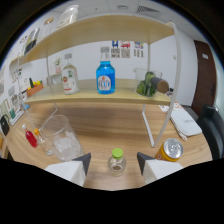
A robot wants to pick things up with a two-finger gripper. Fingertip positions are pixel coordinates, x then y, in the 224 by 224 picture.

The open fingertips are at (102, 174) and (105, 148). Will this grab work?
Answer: No

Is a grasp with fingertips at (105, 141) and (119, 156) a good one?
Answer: No

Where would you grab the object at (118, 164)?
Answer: [[111, 151], [126, 168]]

